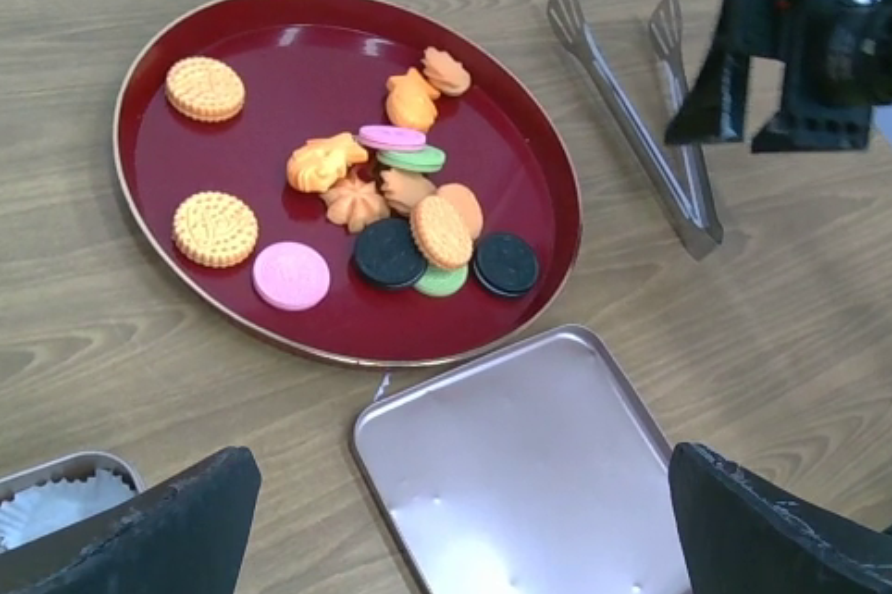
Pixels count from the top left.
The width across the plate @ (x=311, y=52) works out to 29.5 cm.
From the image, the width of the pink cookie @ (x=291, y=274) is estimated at 4.5 cm.
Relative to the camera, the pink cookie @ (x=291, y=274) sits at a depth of 42.4 cm.
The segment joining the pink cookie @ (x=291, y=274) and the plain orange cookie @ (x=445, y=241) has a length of 9.3 cm.
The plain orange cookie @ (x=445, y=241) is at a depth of 43.8 cm.
